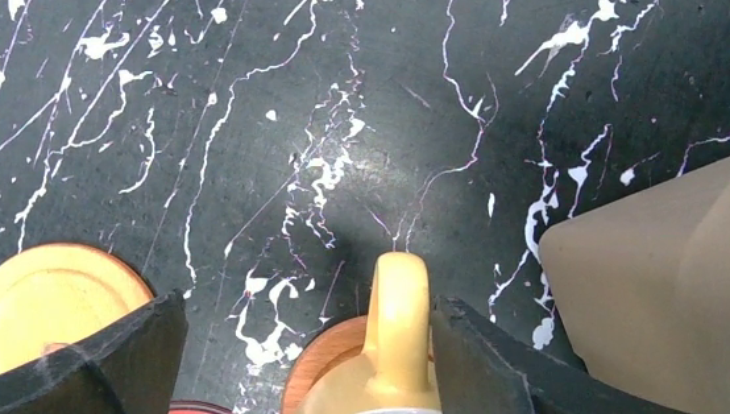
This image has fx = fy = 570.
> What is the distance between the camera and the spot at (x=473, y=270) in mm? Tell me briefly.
The depth is 251mm.
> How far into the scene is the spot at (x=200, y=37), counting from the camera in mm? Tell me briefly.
The depth is 248mm.
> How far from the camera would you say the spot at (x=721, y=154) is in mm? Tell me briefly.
Its depth is about 252mm.
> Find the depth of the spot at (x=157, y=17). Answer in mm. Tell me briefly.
248mm from the camera.
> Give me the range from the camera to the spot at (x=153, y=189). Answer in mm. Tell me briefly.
I'd estimate 248mm.
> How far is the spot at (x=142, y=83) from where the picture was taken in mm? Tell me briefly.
248mm.
